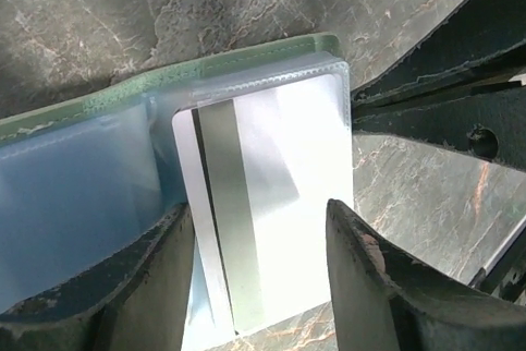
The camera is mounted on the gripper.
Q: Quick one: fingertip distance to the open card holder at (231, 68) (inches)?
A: 2
